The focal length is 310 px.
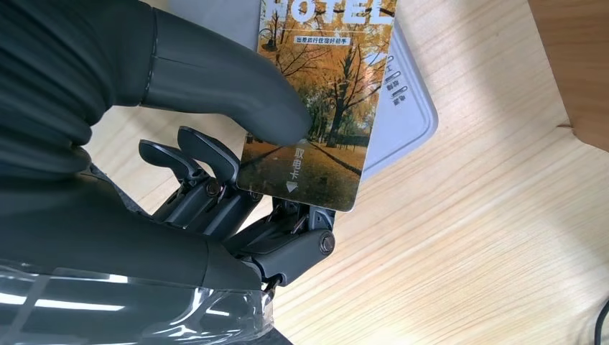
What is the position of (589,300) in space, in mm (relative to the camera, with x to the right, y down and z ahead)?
(250, 109, 269)

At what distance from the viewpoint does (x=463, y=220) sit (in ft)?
0.78

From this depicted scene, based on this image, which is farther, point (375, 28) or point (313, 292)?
point (313, 292)

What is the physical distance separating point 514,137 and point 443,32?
0.297ft

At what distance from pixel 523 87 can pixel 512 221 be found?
0.10 meters

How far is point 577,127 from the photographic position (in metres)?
0.21

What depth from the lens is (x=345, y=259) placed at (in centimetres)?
25.4

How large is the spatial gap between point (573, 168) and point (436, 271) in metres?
0.12

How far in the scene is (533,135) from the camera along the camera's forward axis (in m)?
0.21

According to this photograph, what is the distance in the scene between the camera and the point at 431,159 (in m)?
0.22

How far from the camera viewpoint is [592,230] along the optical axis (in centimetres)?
24.2

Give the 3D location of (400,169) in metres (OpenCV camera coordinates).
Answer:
(0.070, -0.005, 0.223)

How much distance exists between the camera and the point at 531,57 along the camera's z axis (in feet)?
0.64

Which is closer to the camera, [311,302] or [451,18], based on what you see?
[451,18]

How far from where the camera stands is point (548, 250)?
0.820 feet

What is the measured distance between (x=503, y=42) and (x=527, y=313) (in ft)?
0.77

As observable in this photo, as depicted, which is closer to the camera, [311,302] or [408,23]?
[408,23]

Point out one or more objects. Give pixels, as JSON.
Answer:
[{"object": "card", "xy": [319, 100]}]
